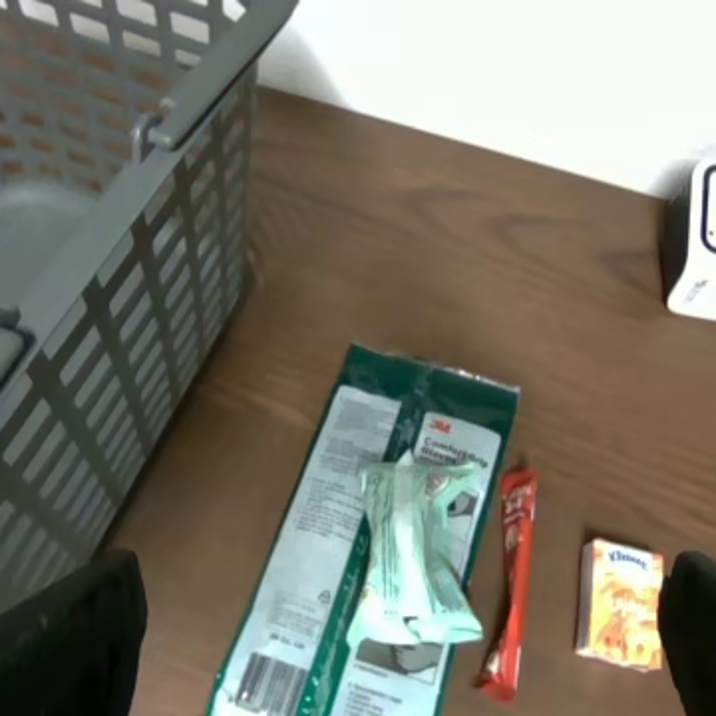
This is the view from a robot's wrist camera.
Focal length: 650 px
After mirroring the image top-to-bottom, which would appear higher, the green packet near <414, 406> or the slim red sachet near <498, 679>? the slim red sachet
Suppose the picture is shown in a mirror. Does the slim red sachet near <498, 679> then appear on the right? no
